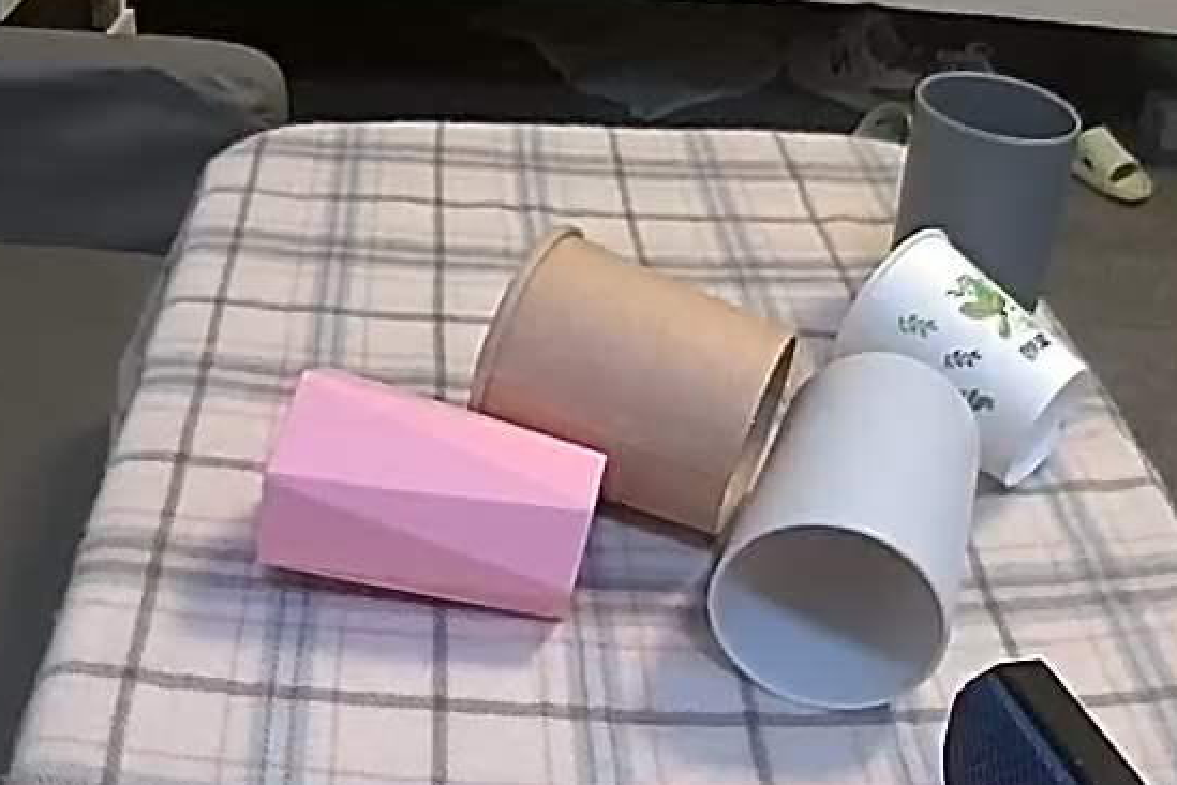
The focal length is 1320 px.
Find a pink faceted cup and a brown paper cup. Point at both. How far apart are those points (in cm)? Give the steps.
Pink faceted cup: pixel (431, 494), depth: about 38.0 cm
Brown paper cup: pixel (635, 376), depth: about 40.6 cm
Difference across the image: about 7.2 cm
Depth difference = 40.6 - 38.0 = 2.6 cm
Straight-line distance = sqrt(difference across the image^2 + depth difference^2) = sqrt(7.2^2 + 2.6^2) = 7.7 cm
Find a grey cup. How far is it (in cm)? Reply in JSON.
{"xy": [982, 172], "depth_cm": 47.9}
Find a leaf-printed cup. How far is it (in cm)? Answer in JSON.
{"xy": [967, 350], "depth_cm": 43.7}
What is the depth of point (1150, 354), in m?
1.389
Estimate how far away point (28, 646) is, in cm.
65.2
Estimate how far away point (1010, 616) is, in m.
0.394
